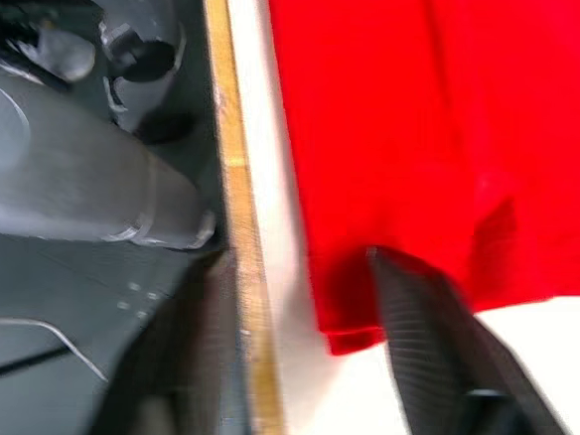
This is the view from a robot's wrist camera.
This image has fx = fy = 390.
Which is closest to the camera between the spot at [5, 215] and the spot at [524, 419]?
The spot at [524, 419]
If I'm looking through this camera, how far away is the spot at [234, 57]?
12 centimeters
How far into the scene is the spot at [18, 136], counting from the camera?
21 centimeters
How much distance separates the camera from the spot at [422, 287]?
8 centimeters
What distance separates the spot at [148, 191] from the camera?
31 centimeters
